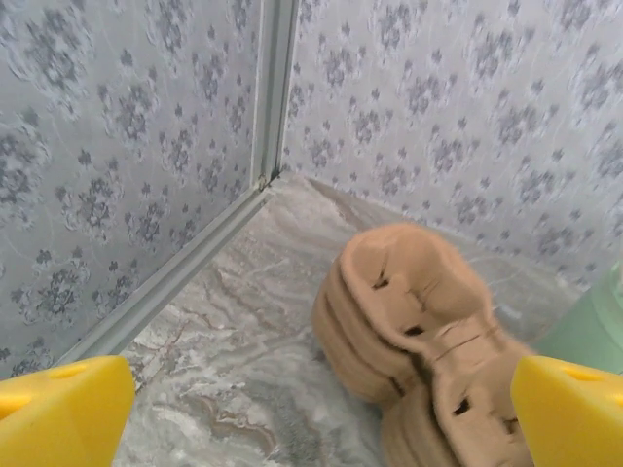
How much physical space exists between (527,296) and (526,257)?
8.4 centimetres

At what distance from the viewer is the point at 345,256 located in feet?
0.907

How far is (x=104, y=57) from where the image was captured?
28.7 cm

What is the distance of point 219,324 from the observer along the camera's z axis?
0.375 metres

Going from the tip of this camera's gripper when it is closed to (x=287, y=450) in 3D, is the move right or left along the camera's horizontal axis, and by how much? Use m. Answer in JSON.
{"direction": "left", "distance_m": 0.024}

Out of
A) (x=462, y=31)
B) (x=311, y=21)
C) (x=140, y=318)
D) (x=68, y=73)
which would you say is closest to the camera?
(x=68, y=73)

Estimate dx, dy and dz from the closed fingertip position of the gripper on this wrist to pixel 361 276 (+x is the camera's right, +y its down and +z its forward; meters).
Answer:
(0.034, -0.002, 0.205)

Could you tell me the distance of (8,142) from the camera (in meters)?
0.247

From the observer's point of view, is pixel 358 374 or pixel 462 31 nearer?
pixel 358 374

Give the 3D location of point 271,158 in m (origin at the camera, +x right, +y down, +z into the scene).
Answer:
(-0.071, -0.119, 0.601)

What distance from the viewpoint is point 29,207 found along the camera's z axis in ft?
0.916

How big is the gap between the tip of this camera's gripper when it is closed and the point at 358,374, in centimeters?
20.0

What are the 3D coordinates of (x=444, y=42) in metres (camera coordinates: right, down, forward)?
(0.146, -0.219, 0.433)

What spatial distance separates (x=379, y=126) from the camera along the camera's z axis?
0.522 metres

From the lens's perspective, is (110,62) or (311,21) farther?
(311,21)

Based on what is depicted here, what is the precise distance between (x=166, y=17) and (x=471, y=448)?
1.278ft

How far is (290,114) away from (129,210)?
283 millimetres

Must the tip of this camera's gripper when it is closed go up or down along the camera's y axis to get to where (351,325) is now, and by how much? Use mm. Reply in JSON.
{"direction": "down", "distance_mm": 28}

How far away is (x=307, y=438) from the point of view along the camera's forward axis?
309mm

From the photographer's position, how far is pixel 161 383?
12.72 inches

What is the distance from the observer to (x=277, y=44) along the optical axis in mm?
490

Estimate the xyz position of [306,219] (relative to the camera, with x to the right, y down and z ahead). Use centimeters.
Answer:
(-1.4, -2.0, 51.6)

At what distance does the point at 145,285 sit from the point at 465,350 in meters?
0.329

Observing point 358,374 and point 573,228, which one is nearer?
point 358,374

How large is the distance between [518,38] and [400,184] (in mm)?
226

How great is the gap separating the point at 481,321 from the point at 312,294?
19.4 centimetres

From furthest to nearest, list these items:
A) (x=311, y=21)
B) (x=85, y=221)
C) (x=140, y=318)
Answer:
(x=311, y=21) > (x=140, y=318) > (x=85, y=221)
